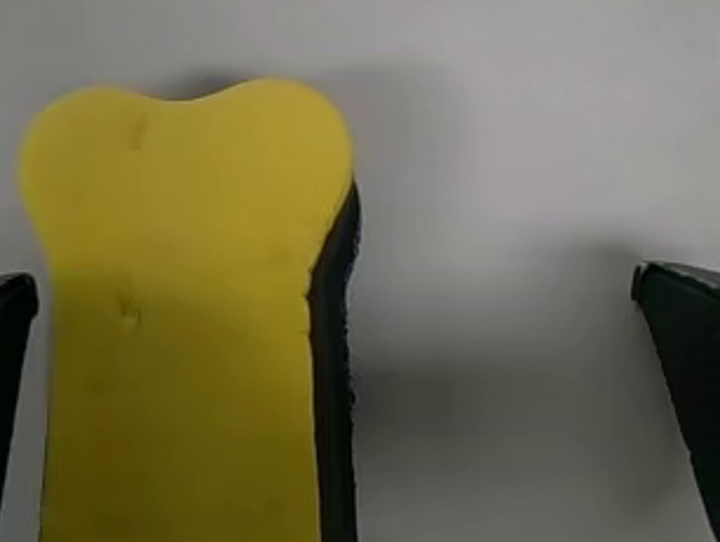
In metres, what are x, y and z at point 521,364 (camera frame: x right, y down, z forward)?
(0.018, 0.010, 0.108)

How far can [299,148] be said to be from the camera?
3.65 inches

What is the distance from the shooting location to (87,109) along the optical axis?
93mm

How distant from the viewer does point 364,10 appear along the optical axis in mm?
115

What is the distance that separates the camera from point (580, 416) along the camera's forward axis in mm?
106

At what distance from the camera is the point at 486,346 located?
0.354 feet

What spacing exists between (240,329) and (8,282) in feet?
0.08

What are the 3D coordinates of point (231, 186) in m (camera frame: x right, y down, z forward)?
(-0.013, -0.009, 0.092)

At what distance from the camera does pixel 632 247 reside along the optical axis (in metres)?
0.11

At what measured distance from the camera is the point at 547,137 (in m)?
0.11

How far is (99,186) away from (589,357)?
0.06 m

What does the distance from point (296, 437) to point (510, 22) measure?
0.06 m

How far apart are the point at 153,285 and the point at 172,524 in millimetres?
23

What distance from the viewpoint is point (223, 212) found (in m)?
0.09

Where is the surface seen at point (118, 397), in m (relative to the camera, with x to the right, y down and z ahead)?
(-0.023, 0.012, 0.086)

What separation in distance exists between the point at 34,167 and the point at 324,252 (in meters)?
0.03

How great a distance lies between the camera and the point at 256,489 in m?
0.09
